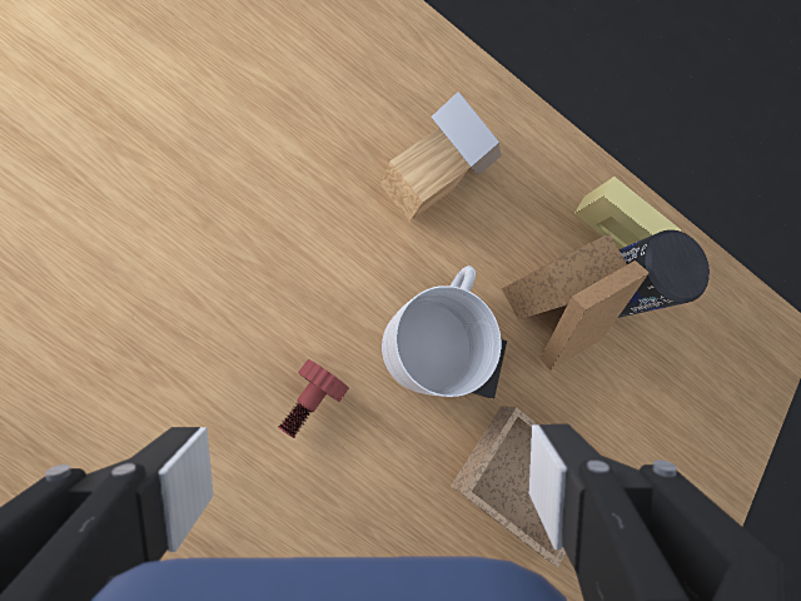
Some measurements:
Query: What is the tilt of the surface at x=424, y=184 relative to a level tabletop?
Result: 0 deg
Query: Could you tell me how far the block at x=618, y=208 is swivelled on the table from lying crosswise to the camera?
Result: 35 deg
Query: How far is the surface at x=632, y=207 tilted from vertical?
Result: 90 deg
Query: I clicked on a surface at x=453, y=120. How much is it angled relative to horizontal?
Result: 34 deg
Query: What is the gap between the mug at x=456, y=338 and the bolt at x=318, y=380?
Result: 4 cm
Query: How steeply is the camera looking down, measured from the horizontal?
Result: 73 deg
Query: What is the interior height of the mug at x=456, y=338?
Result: 7 cm
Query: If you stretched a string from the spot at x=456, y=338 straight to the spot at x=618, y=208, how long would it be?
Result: 23 cm
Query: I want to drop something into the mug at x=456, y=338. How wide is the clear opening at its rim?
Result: 10 cm
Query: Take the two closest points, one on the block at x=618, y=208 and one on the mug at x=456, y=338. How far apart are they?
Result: 18 cm
